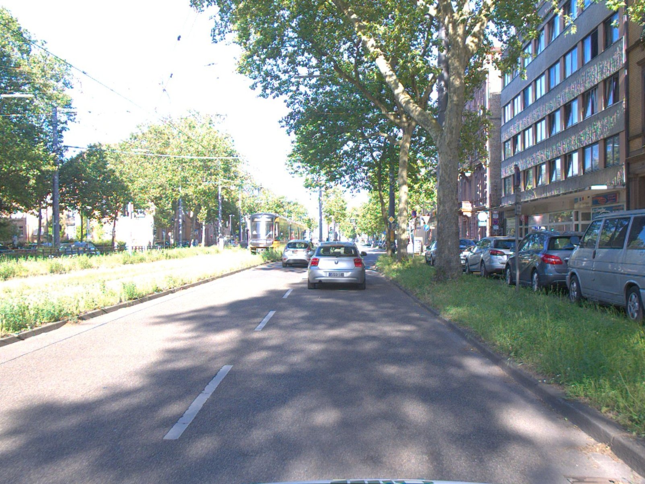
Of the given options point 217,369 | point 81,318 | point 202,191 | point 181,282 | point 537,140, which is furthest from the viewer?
point 202,191

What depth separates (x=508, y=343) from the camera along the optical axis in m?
8.52

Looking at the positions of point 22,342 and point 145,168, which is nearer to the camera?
point 22,342

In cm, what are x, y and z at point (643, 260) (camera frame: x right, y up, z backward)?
(505, -28, -1007)

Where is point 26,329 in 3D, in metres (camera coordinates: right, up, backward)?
(-4.59, -1.30, -10.30)

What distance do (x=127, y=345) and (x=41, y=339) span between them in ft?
5.26

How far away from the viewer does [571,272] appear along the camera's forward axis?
45.0 ft

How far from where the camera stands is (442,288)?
15.7 metres

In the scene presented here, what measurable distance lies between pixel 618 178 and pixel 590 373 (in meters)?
26.8

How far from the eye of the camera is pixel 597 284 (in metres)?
12.0

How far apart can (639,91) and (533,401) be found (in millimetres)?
25992

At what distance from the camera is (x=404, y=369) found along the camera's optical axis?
7.83 m

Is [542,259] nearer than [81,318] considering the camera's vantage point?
No

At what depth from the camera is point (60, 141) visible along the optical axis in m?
56.1

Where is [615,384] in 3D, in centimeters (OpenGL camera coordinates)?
(269, -125, -589)

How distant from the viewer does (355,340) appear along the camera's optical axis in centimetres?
1004

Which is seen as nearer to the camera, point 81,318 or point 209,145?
point 81,318

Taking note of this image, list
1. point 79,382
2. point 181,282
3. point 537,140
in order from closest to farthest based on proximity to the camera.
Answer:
1. point 79,382
2. point 181,282
3. point 537,140

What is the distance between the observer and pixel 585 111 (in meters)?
34.7

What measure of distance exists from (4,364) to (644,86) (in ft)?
90.5

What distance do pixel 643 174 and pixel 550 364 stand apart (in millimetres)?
24454

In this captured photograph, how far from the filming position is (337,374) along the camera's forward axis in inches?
299

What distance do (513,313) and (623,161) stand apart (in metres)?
22.2
